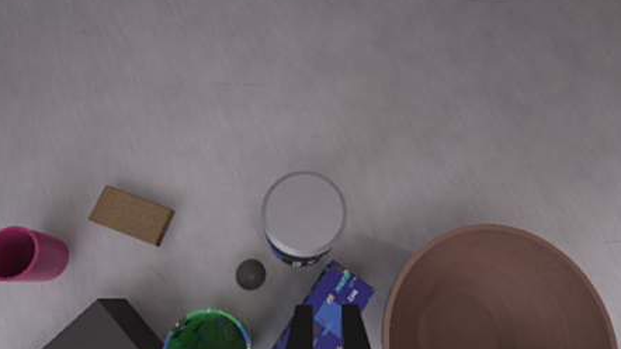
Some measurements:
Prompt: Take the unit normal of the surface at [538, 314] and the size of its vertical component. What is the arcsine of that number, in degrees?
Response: About 32°

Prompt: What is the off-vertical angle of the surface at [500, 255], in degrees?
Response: About 26°

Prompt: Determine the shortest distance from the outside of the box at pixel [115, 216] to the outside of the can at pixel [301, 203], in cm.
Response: About 9.4 cm

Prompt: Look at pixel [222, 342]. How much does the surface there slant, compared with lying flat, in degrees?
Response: About 0°

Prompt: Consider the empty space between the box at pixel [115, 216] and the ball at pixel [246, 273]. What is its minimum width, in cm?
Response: About 8.1 cm

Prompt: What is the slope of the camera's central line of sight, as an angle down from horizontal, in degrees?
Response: About 75°

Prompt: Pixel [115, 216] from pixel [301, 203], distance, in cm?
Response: About 20.4 cm

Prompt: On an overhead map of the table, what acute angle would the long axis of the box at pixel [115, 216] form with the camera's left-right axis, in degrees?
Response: About 20°

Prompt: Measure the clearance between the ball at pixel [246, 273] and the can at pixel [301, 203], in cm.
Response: About 1.5 cm

